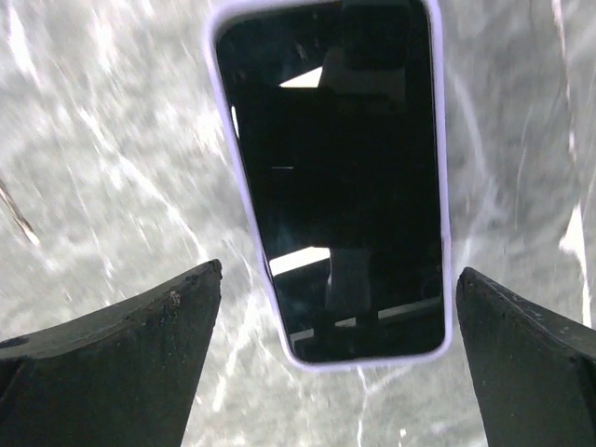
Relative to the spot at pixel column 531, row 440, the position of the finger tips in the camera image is higher.
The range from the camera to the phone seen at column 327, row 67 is 13.5 cm.
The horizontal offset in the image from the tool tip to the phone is 0.4 cm left.
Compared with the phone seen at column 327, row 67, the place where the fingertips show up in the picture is lower.
